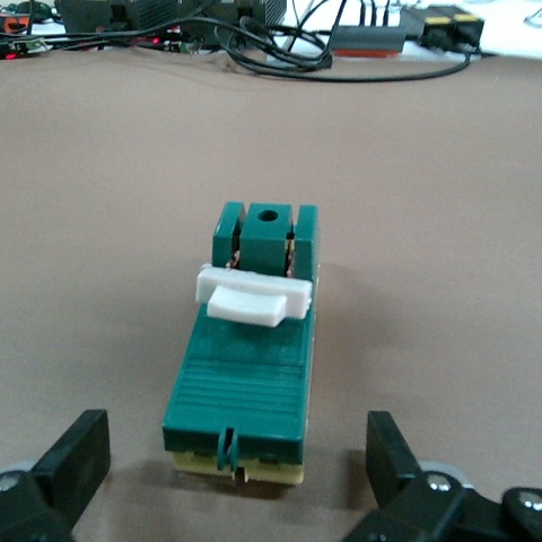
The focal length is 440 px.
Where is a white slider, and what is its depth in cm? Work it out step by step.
Location: (239, 296)
Endpoints: (196, 289), (308, 307)
Apparent size = √((308 − 196)² + (307 − 289)²) = 113 px
Actual size ≈ 3.7 cm
Distance = focal length × actual size ÷ apparent size = 440 × 3.7 ÷ 113 = 14.4 cm
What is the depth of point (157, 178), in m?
0.303
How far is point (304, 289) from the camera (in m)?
0.142
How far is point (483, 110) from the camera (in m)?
0.392
